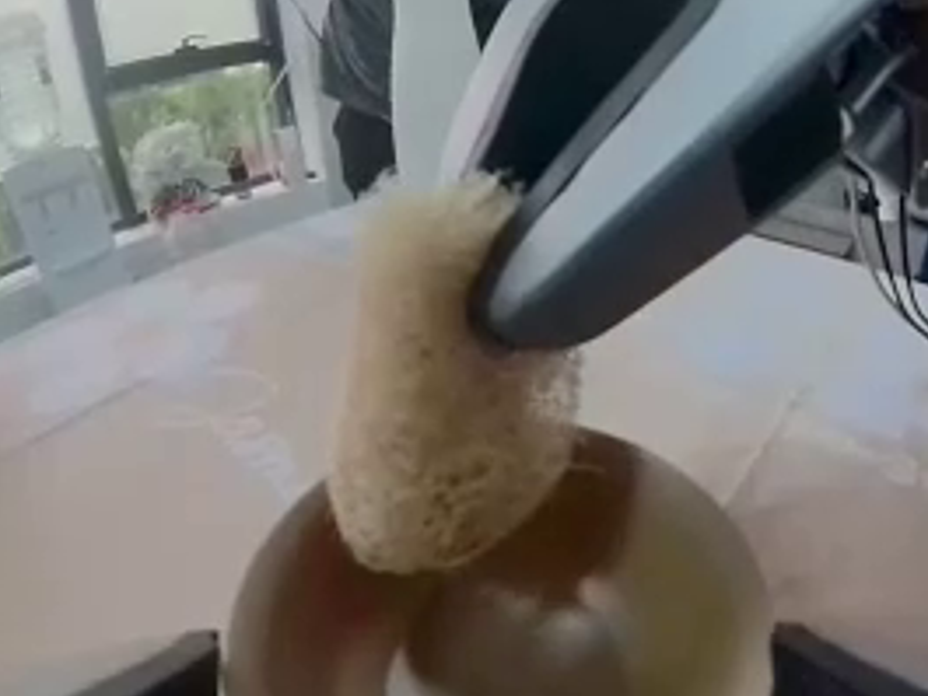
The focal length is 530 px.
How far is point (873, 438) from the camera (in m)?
0.203
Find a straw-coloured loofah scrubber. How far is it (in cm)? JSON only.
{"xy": [442, 393], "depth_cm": 10.6}
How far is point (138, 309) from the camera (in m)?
0.340
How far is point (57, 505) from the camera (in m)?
0.184
